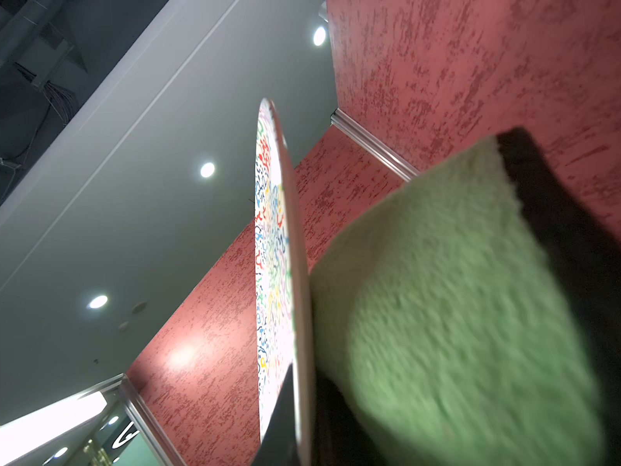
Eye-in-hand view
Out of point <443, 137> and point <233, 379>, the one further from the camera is point <233, 379>.
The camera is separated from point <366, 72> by 21.6 inches.
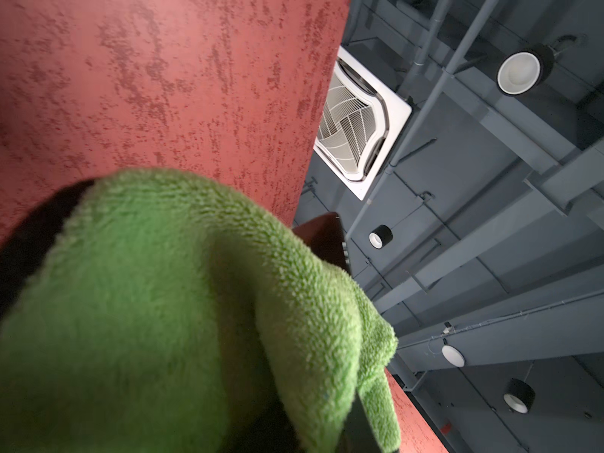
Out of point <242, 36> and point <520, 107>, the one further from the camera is point <520, 107>.
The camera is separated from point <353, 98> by 73.1 inches.
